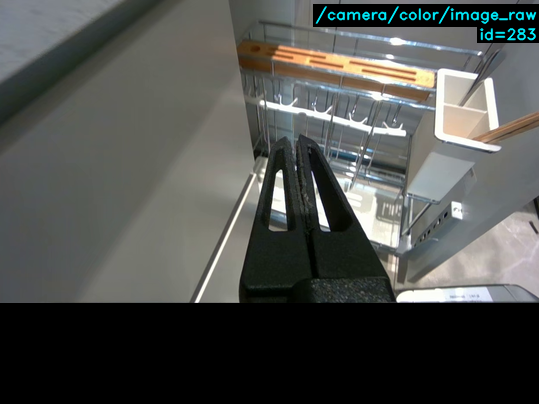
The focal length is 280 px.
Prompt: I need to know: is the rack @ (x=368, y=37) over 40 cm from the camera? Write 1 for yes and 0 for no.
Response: 1

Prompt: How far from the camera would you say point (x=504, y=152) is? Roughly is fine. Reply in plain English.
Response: 43 cm or so.

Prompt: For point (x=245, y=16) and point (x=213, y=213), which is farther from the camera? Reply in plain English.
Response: Point (x=245, y=16) is further.

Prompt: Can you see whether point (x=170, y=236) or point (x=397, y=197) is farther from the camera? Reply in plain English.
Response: Point (x=397, y=197) is deeper.

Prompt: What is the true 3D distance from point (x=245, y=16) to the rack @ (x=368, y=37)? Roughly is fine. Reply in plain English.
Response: Roughly 29 cm in a straight line.

